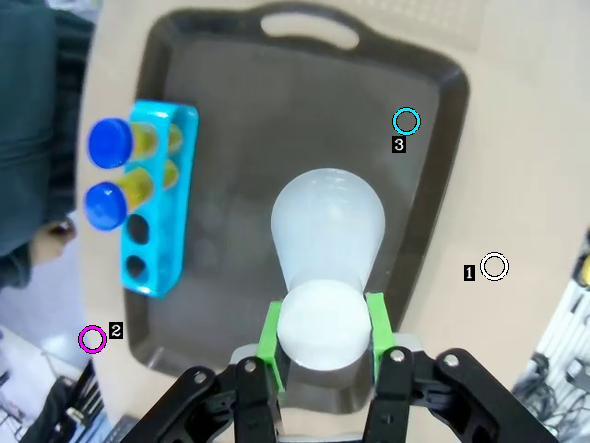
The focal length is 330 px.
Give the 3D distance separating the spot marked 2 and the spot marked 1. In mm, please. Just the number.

518

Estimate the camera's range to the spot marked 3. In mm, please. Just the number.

277

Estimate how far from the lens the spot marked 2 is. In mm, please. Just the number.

391

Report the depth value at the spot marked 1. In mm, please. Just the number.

314

